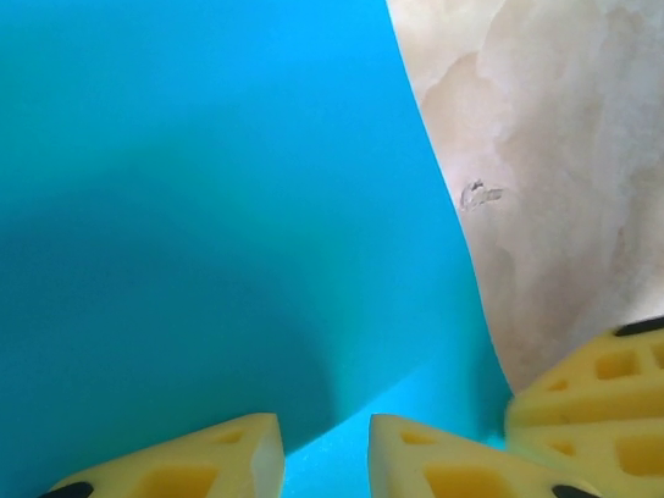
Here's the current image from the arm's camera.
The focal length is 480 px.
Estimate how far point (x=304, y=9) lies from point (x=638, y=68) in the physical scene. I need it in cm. Roughly 11.4 centimetres in a straight line.
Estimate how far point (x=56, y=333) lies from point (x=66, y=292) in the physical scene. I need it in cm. Roughly 0.6 centimetres in a straight line.
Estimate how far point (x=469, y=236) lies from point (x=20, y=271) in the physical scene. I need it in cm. Roughly 9.0 centimetres in a straight line.
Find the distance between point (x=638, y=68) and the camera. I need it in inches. Its depth is about 5.6 inches.
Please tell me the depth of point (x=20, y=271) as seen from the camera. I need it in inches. Roughly 2.4 inches.
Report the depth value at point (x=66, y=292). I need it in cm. 6.5 centimetres from the camera.
